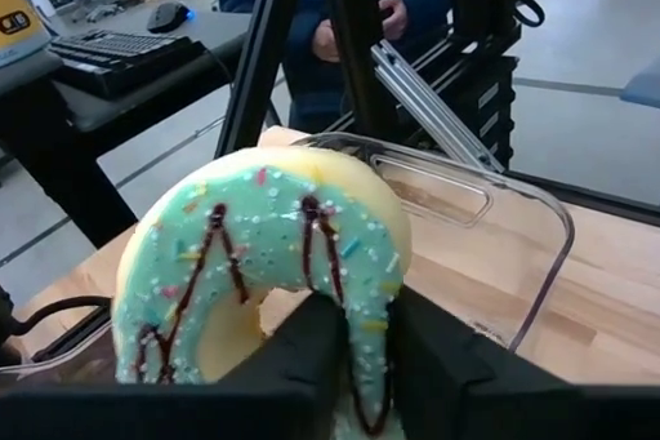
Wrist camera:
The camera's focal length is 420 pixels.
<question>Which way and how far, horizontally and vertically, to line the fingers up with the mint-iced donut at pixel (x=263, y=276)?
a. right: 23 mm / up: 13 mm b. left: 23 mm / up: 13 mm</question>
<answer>b.</answer>
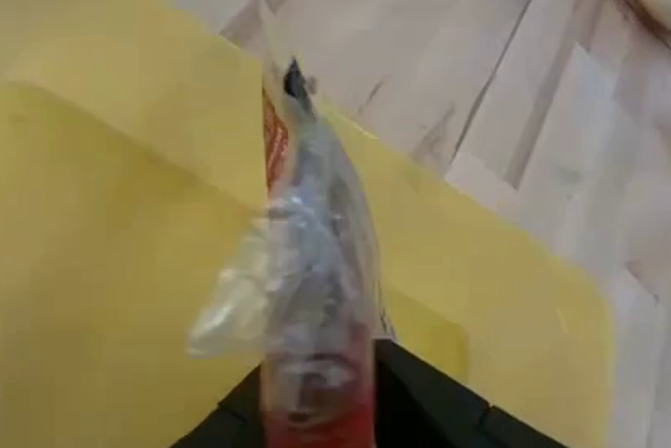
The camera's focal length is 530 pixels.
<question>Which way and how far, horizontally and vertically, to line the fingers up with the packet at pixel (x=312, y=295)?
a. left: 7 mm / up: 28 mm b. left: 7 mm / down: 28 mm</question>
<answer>a.</answer>
